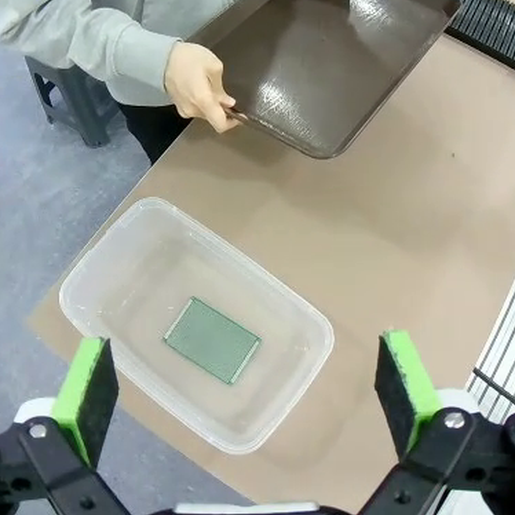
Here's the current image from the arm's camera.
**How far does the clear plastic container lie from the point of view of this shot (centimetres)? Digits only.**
72.2

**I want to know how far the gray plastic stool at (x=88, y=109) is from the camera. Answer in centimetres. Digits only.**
170.2

